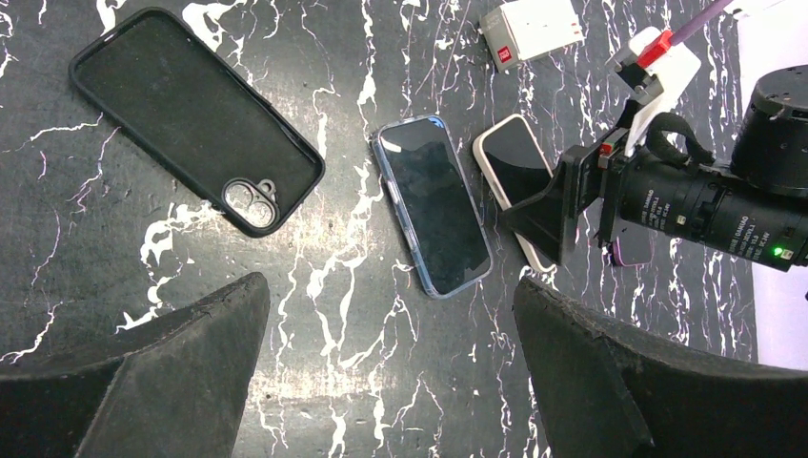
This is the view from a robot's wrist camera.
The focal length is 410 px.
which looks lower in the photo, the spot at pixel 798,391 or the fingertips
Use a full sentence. The spot at pixel 798,391 is lower in the photo.
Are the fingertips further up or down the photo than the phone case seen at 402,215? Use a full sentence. The fingertips are further down in the photo.
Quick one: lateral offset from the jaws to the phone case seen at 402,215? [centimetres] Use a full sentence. To line the gripper up with the phone case seen at 402,215, it needs to move 0.7 cm to the right.
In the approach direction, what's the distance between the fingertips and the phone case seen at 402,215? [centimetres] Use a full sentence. The forward distance from the fingertips along the gripper's pointing direction to the phone case seen at 402,215 is 14.2 cm.
